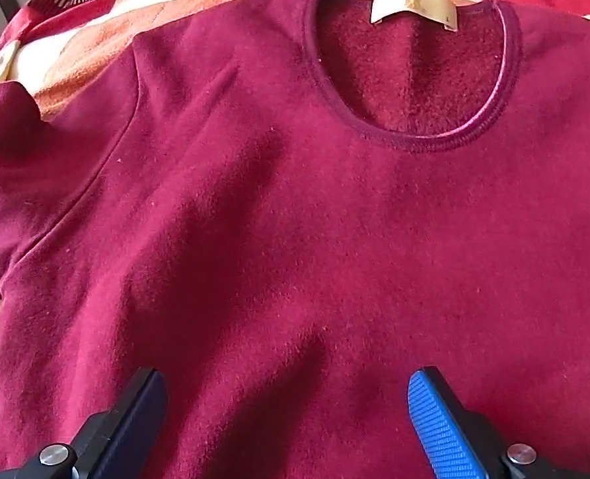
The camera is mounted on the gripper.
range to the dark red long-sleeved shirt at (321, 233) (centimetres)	16.4
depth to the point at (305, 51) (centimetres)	19.1
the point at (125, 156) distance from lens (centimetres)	19.8
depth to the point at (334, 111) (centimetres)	18.2
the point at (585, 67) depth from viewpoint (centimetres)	15.1
